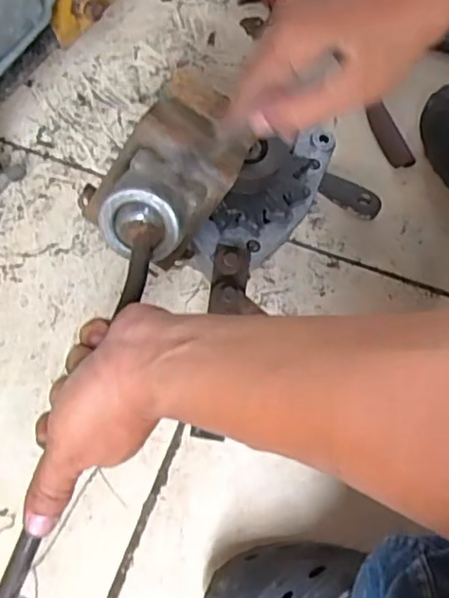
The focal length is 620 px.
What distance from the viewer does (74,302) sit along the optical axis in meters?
0.642

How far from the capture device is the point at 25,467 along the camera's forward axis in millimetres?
601

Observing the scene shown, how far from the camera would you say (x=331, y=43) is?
1.014 ft

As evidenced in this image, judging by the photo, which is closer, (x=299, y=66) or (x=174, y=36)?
(x=299, y=66)

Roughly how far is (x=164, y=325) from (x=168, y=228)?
0.371 feet

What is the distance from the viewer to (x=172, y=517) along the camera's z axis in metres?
0.582

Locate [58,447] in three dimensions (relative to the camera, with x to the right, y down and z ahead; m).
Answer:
(-0.086, 0.076, 0.337)

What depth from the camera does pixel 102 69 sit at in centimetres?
71.9

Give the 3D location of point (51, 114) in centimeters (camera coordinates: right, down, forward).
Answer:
(-19.5, -21.5, 70.3)

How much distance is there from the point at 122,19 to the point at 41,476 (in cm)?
57.9

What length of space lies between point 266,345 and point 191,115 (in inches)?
9.96

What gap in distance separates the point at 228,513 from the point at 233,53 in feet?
1.655

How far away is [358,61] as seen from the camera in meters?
0.314

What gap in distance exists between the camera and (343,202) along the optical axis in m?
0.634

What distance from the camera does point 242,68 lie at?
27.78 inches

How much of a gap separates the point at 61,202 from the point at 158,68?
0.197 m

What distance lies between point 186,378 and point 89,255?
1.264 feet

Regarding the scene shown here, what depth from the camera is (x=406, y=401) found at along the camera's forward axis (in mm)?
227

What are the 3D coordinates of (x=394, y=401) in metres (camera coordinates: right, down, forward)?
(0.064, 0.037, 0.230)
